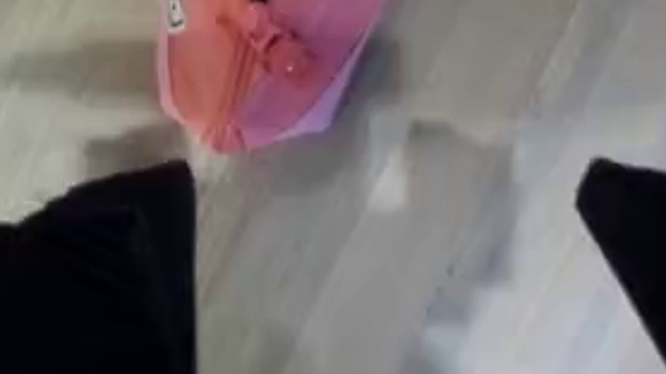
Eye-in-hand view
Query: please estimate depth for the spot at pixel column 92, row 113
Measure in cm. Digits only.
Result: 38.3
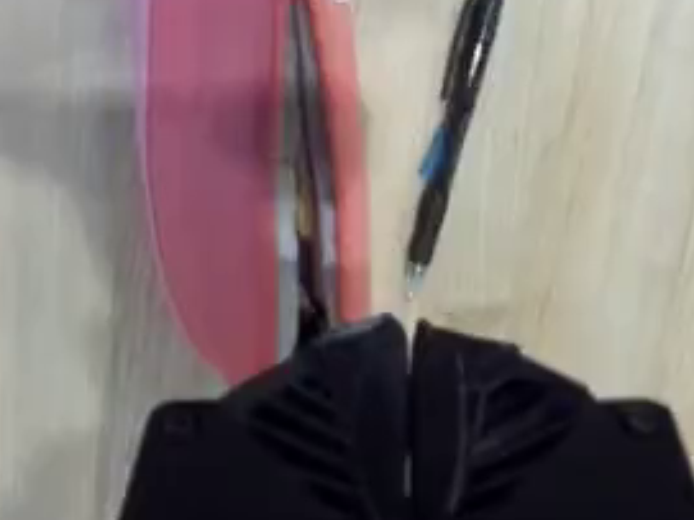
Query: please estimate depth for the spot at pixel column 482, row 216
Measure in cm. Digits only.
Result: 43.5
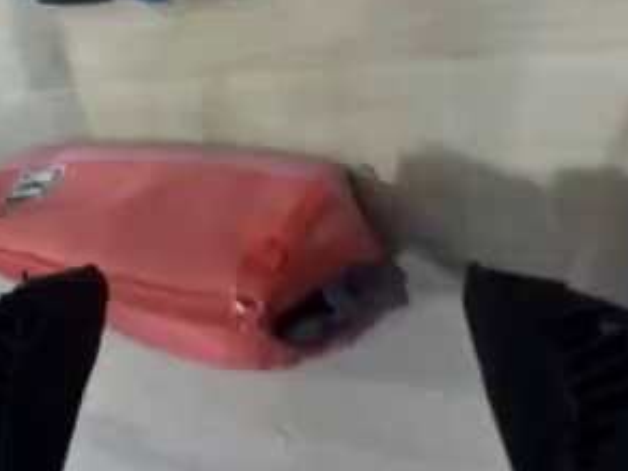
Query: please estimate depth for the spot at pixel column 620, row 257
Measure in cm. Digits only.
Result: 27.4
